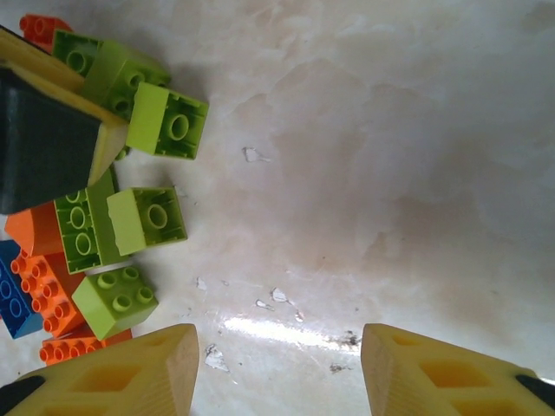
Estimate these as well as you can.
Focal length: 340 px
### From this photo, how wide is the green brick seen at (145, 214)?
3.5 cm

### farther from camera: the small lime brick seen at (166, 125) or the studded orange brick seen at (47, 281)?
the studded orange brick

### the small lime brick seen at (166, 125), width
3.6 cm

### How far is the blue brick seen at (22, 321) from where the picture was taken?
23.4 cm

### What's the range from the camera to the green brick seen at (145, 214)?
17.3 cm

